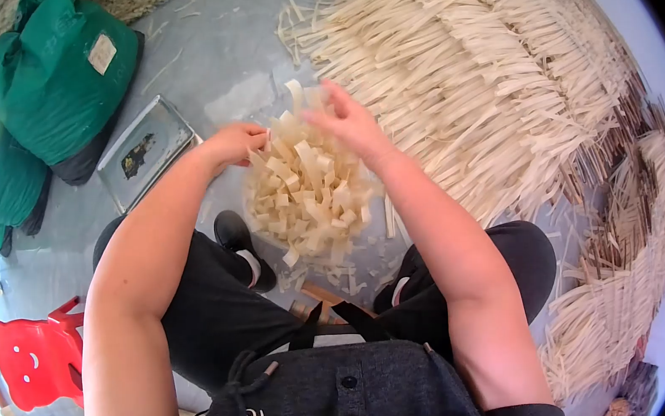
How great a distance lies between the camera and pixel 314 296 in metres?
0.688

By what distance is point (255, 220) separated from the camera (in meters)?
0.371

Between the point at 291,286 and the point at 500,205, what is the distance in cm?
69.8

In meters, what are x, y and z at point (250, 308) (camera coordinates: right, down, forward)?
(-0.116, 0.143, 0.335)

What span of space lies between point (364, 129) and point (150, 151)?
0.646m

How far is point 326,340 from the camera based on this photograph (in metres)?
0.325

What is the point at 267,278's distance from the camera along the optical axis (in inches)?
25.83

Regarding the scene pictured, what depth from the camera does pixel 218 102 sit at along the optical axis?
0.750 meters

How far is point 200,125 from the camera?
0.745 metres

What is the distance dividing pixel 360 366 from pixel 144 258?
0.743ft

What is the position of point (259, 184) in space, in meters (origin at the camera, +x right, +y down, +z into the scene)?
(-0.114, -0.037, 0.393)

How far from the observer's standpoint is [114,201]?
22.58 inches

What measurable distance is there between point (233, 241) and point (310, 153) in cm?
37.5

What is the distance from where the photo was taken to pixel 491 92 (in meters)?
0.615

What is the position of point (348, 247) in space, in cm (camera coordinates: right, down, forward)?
(2.2, 5.3, 34.9)

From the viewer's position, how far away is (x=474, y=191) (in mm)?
713
